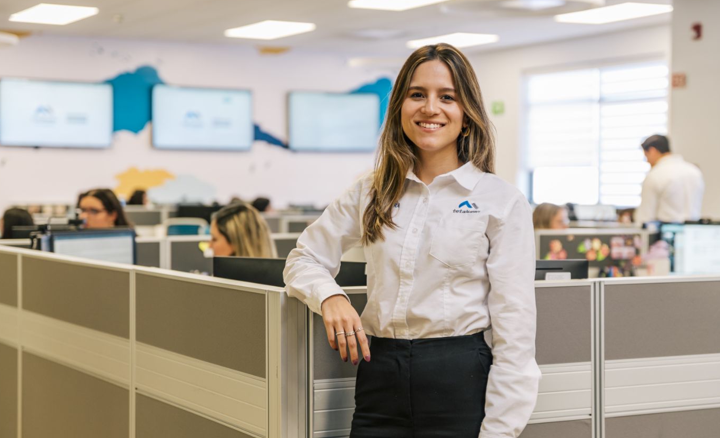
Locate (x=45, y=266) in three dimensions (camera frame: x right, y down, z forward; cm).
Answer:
(-102, 15, 290)

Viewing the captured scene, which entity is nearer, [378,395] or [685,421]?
[378,395]

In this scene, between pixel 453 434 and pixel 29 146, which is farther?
pixel 29 146

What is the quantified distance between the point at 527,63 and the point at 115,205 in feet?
24.2

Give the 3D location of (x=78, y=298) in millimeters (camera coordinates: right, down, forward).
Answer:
(-842, 238, 2684)

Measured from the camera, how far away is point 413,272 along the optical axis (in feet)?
5.31

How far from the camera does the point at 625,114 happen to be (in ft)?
32.5

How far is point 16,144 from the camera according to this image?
10.1 metres

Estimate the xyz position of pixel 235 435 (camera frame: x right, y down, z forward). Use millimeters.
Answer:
(-268, 466, 1932)

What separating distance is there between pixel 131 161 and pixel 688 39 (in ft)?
21.1

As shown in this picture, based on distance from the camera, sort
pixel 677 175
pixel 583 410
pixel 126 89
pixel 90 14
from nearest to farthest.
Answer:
pixel 583 410
pixel 677 175
pixel 90 14
pixel 126 89

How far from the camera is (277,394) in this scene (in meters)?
1.78

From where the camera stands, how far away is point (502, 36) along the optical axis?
33.4 feet

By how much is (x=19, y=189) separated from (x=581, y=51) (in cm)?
658

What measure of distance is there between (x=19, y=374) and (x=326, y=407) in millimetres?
1713

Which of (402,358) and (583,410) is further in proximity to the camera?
(583,410)

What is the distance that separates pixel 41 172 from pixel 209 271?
639 cm

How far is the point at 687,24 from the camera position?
24.8 feet

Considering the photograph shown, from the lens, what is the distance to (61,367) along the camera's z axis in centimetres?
278

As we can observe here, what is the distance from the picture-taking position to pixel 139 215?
329 inches

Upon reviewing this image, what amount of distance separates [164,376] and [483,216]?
1.02m

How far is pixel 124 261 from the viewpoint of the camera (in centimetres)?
386

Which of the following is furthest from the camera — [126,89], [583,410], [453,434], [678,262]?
[126,89]
